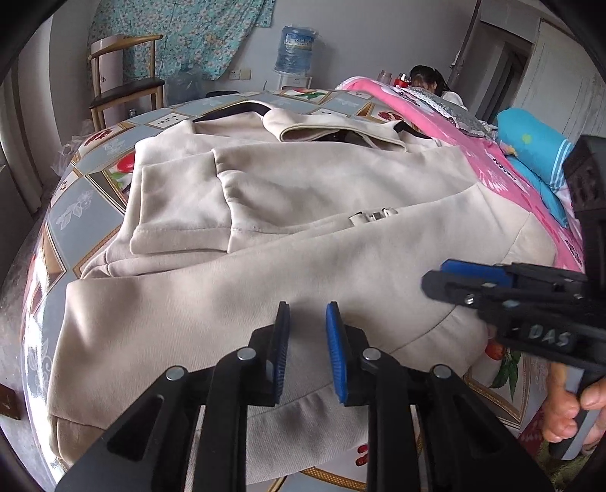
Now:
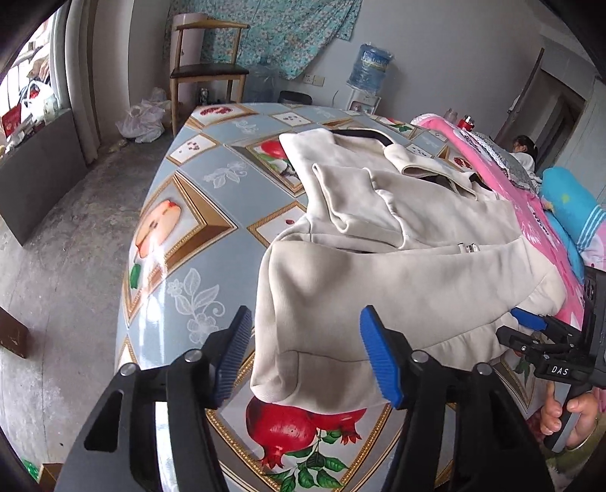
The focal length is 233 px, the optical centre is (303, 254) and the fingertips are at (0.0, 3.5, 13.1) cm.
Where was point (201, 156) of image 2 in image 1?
[63, 195]
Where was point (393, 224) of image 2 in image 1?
[219, 217]
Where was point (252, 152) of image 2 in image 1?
[106, 174]
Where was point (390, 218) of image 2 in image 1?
[221, 209]
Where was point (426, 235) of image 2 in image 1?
[294, 217]
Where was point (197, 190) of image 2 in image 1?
[49, 236]
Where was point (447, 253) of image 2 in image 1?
[316, 234]
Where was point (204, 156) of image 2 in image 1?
[65, 195]
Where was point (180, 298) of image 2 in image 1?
[31, 353]
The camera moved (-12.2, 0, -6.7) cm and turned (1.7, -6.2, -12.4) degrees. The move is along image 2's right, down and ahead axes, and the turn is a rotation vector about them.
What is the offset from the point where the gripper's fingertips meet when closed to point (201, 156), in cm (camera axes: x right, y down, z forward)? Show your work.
Match in image 1: (63, 195)
Lens distortion: too large to triangulate
Depth ≈ 26.1 cm
Right of the camera ≈ -13.2 cm
Down from the camera ≈ -12.7 cm
Offset = (right, down, depth) - fingertips = (-13.2, -12.7, 26.1) - (0.0, 3.5, 13.1) = (-13.2, -16.2, 13.0) cm
If I closed now, would that point be between the fingertips? no
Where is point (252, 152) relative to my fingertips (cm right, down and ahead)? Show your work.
Match in image 1: (106, 174)
Lens distortion: too large to triangulate
Depth ≈ 28.6 cm
Right of the camera ≈ -6.8 cm
Down from the camera ≈ -13.8 cm
Offset = (right, down, depth) - fingertips = (-6.8, -13.8, 28.6) - (0.0, 3.5, 13.1) = (-6.8, -17.3, 15.5) cm
If I closed now, would that point be between the fingertips? no
